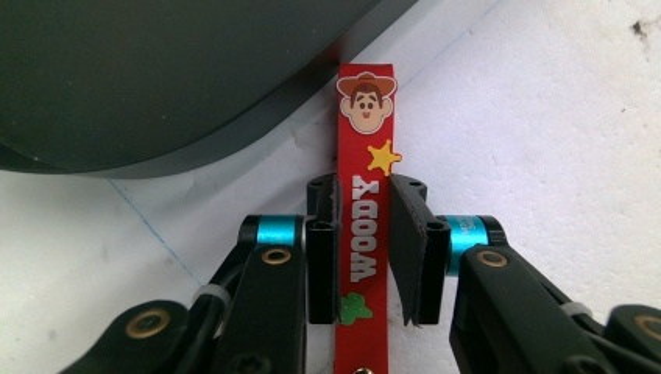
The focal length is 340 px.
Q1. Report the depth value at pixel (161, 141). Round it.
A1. 4 inches.

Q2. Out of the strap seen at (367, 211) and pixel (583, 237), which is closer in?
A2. The strap seen at (367, 211).

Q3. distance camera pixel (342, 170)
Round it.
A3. 3 inches.

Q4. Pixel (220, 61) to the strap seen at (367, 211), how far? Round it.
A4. 3 inches.

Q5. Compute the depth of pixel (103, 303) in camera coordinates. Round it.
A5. 4 inches.

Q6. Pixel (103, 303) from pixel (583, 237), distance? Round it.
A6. 6 inches.

